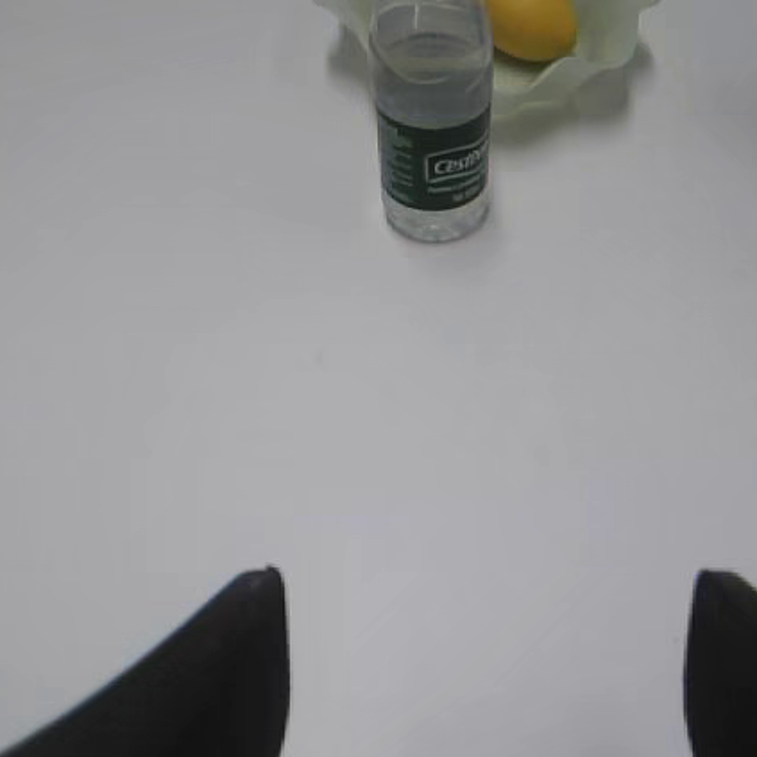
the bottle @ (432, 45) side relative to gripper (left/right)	Left
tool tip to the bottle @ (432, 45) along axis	328 mm
